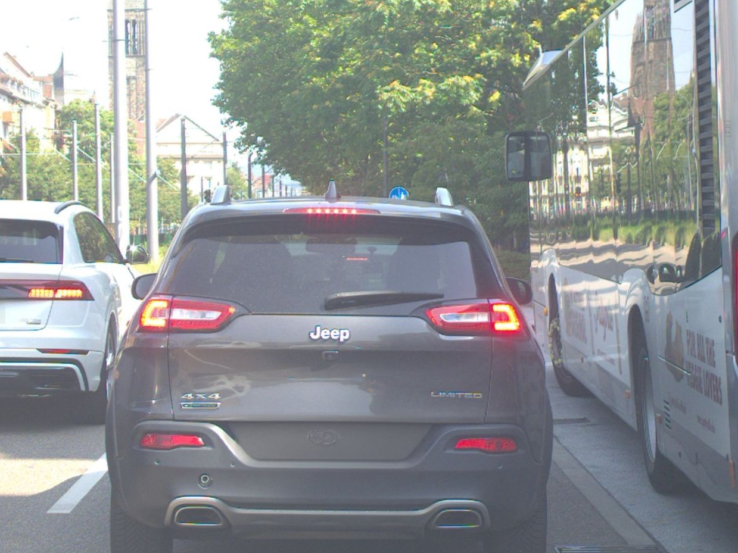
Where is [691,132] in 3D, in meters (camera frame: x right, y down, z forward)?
(1.30, -0.58, 8.22)

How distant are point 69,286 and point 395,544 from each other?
6756 mm

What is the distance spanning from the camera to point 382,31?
2594 inches

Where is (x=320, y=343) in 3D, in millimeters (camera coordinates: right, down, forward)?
(-185, 254, 7825)

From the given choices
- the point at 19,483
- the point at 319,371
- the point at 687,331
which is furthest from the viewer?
the point at 19,483

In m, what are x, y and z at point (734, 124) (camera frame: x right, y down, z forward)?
(1.45, -0.60, 8.11)

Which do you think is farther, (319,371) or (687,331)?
(687,331)

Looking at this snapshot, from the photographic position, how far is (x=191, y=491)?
7826 mm

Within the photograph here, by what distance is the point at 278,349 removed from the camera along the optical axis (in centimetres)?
782

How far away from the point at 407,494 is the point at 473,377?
515 millimetres

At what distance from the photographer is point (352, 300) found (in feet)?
26.0

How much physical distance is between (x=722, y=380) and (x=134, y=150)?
38442 millimetres

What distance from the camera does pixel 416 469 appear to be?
7854mm

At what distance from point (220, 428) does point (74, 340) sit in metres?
6.58

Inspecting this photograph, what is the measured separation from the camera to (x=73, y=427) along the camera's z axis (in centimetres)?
1488

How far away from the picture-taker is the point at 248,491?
780cm

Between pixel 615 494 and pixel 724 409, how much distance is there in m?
2.79

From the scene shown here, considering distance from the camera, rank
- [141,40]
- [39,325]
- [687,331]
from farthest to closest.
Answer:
[141,40] > [39,325] > [687,331]

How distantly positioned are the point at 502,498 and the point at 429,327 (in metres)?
0.71

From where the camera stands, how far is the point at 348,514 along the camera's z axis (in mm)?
7839

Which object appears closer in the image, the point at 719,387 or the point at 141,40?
the point at 719,387

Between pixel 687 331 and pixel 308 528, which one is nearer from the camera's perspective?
pixel 308 528

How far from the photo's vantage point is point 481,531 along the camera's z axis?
7.95 metres
